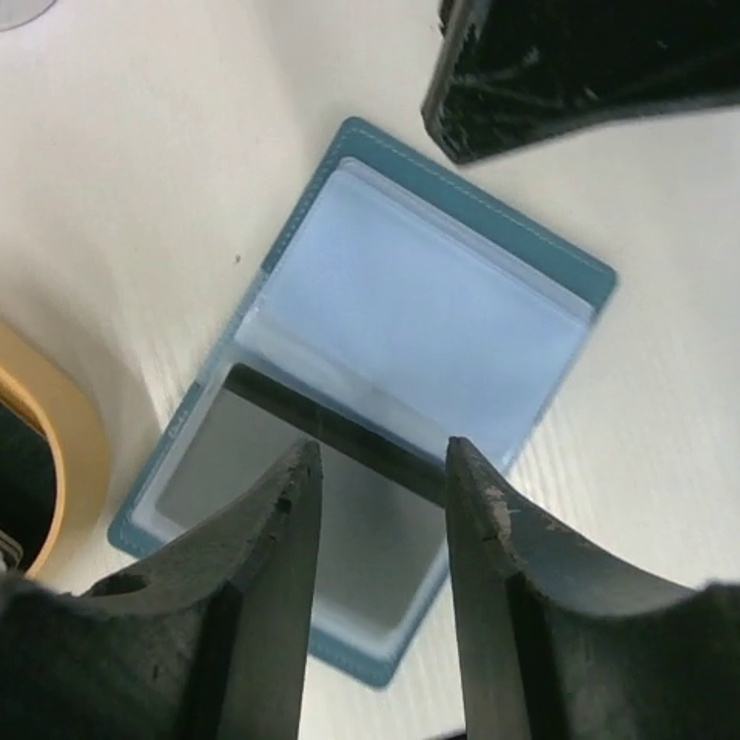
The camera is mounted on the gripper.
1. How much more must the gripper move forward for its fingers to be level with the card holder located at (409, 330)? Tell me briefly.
Looks like 64mm.
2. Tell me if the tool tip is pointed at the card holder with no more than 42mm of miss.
yes
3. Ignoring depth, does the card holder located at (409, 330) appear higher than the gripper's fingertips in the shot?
Yes.
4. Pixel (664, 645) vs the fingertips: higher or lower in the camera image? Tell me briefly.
Pixel (664, 645) is lower in the camera image.
